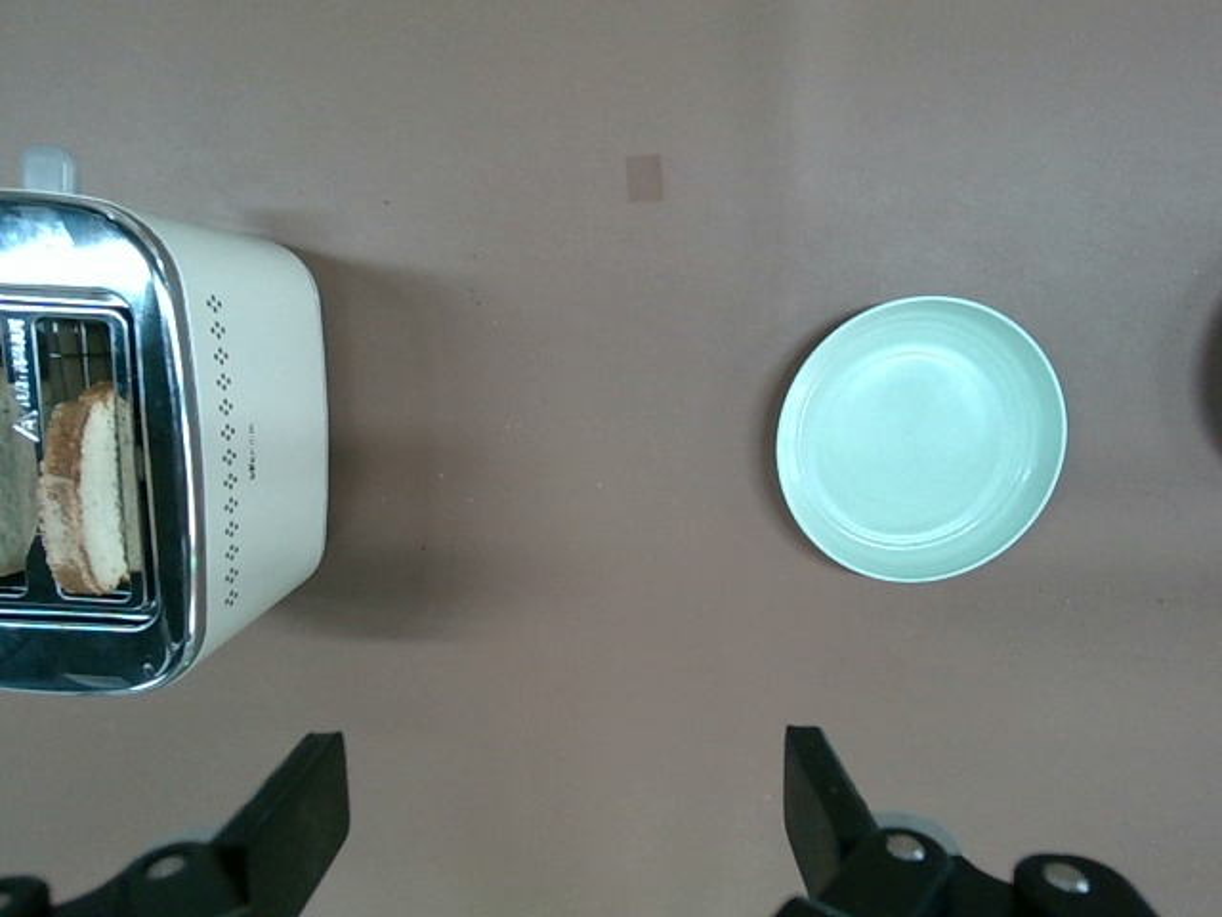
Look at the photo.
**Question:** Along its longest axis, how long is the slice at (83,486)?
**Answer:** approximately 98 millimeters

